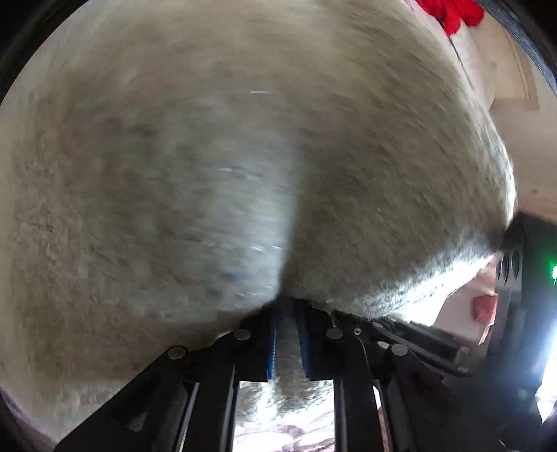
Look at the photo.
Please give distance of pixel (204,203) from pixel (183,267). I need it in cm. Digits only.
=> 2.4
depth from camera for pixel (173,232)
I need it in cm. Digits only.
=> 6.7
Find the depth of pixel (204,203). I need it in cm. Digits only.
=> 6.8
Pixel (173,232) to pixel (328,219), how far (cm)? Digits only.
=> 5.5
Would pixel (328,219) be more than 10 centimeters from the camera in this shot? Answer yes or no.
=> No
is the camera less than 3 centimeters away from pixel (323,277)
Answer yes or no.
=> No
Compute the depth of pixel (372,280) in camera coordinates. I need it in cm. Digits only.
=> 7.7
